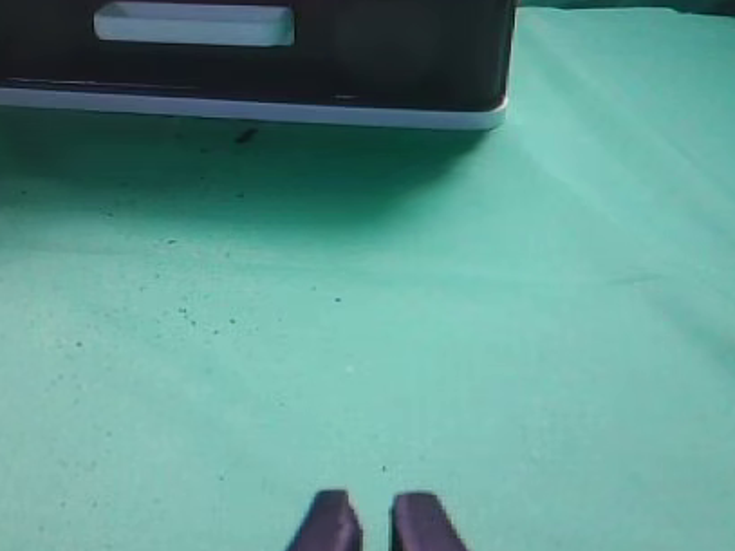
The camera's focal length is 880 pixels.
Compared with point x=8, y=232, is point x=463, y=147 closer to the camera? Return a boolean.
False
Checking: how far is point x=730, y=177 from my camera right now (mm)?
445
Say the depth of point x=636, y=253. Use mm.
394
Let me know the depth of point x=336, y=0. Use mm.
451
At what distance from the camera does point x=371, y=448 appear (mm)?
301
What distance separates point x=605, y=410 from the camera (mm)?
315
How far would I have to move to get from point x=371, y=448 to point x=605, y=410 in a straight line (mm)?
86
